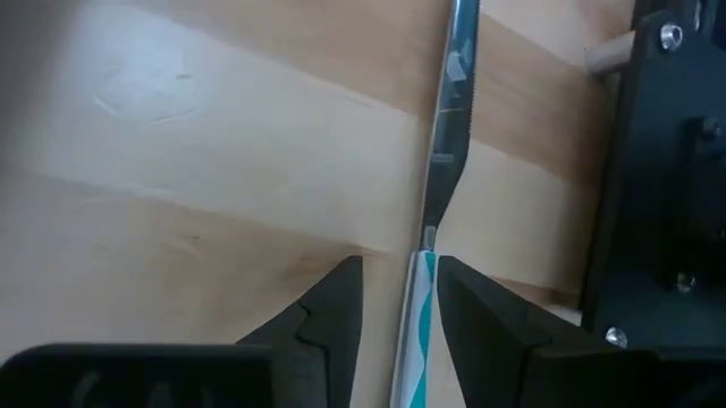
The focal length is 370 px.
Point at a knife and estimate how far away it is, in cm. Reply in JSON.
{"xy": [445, 136], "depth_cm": 11.2}
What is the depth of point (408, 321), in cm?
11.1
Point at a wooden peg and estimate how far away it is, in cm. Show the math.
Position in the image: (607, 51)
Opposite edges: (607, 41), (618, 70)
Span in the image = √((618 − 607)² + (70 − 41)²) = 31 px
Real span ≈ 1.2 cm
Depth = focal length × real span ÷ span in the image = 370 × 1.2 ÷ 31 = 14.3 cm
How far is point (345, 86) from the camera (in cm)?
10.3
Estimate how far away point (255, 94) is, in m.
0.093
